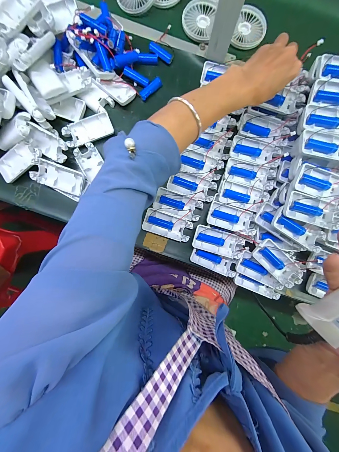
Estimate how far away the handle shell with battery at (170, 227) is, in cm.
36.7
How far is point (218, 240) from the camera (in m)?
0.344
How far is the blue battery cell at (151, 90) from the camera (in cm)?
36.9
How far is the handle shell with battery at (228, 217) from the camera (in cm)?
35.4
